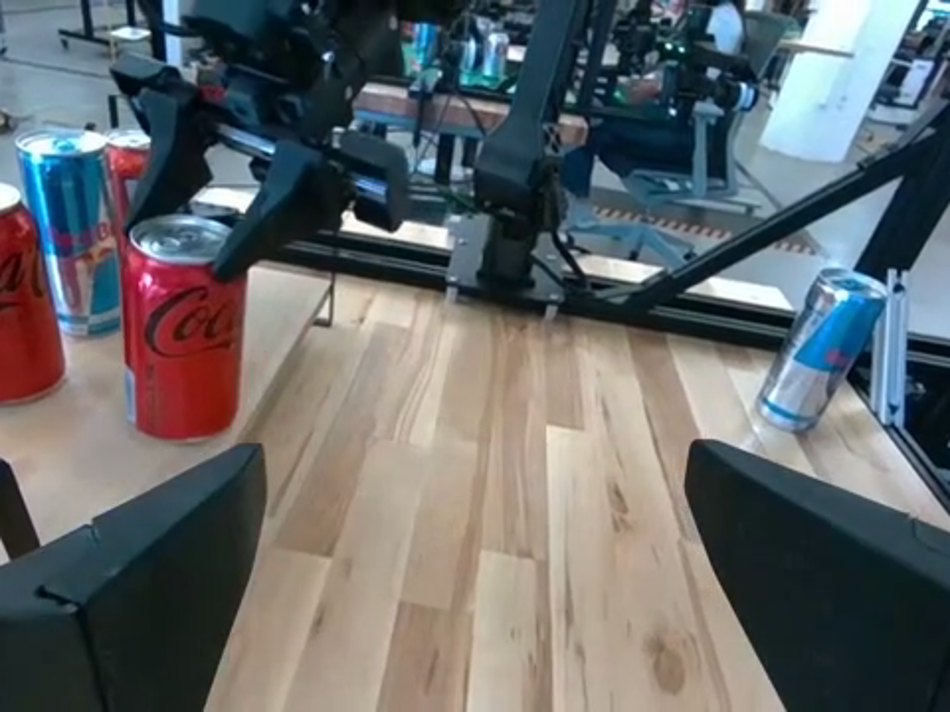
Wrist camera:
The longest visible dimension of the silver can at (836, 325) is 141 mm.
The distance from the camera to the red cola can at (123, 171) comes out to 456 mm.
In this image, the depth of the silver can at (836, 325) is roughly 500 mm.
